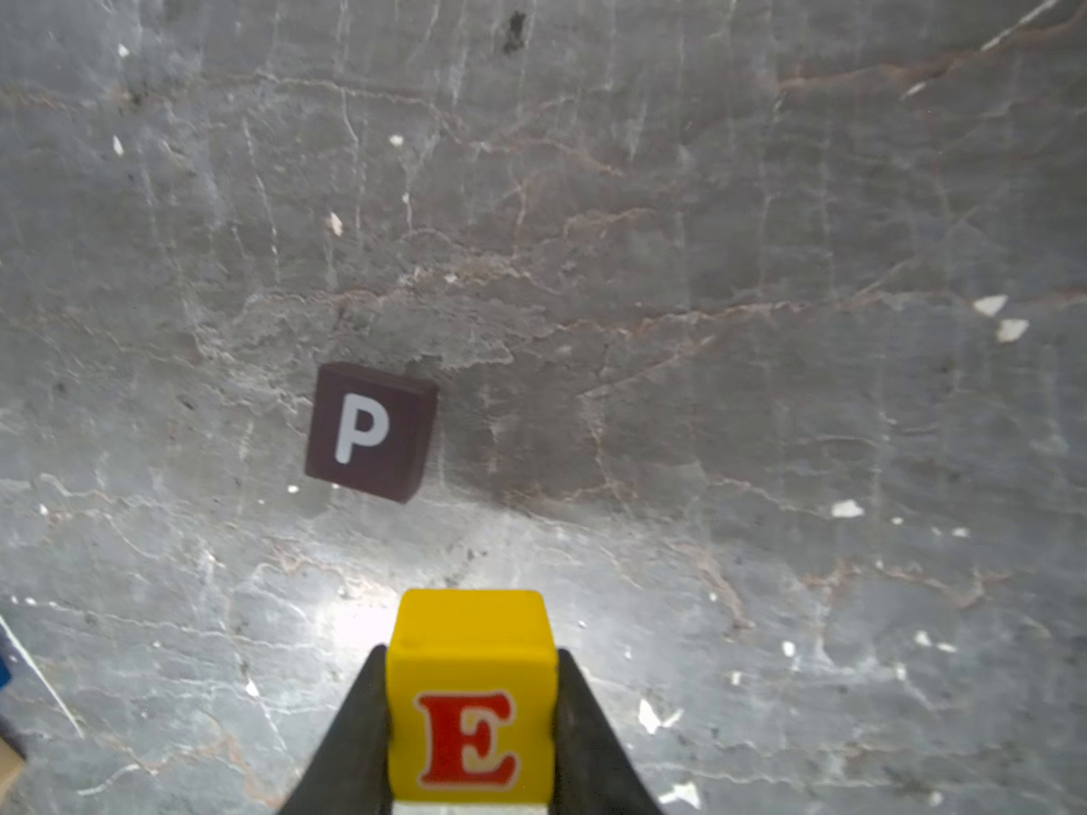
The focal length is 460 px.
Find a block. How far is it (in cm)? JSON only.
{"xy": [473, 652], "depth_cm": 7.6}
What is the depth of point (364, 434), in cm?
11.9
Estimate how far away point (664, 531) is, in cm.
12.5
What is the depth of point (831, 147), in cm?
10.7
